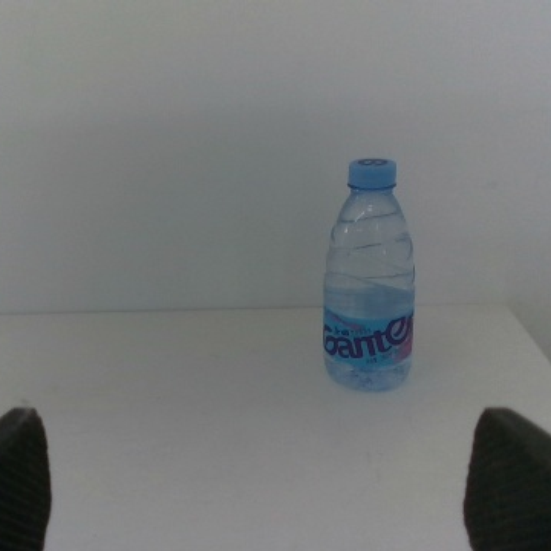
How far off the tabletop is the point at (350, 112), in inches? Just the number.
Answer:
7.1
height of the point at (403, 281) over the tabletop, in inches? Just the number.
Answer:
3.5
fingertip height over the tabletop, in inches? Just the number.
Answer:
7.9
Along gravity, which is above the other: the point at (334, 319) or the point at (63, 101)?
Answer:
point at (63, 101)
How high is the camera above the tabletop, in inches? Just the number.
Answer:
10.9
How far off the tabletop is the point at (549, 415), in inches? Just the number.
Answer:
0.0
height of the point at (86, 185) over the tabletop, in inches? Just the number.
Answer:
4.8
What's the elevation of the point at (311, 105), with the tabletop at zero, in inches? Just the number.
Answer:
7.3
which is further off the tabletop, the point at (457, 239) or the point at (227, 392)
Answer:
point at (457, 239)
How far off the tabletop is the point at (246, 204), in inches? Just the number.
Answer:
4.0
